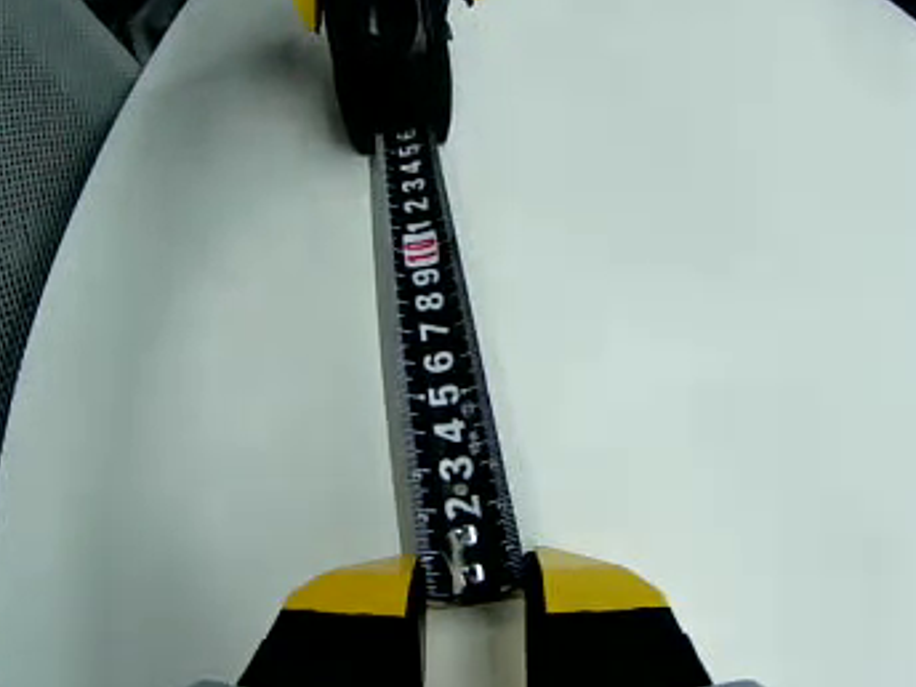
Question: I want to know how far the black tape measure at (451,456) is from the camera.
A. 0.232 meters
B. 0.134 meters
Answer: B.

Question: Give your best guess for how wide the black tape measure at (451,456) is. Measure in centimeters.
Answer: 2.2 centimeters

